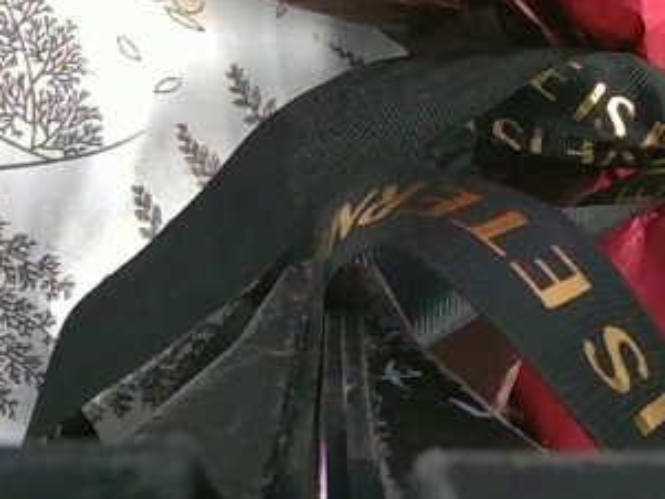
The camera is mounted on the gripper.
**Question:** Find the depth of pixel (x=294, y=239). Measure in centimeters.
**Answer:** Somewhere near 18.1 cm.

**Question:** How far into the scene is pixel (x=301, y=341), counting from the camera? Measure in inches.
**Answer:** Somewhere near 4.2 in.

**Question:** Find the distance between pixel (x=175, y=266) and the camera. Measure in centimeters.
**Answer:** Depth: 19.4 cm.

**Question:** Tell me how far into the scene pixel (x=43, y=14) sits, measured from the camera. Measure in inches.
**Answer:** 8.1 in from the camera.

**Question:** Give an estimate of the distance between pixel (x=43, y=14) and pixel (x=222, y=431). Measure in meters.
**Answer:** My estimate is 0.150 m.

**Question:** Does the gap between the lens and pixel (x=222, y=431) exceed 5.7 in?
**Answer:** Nope

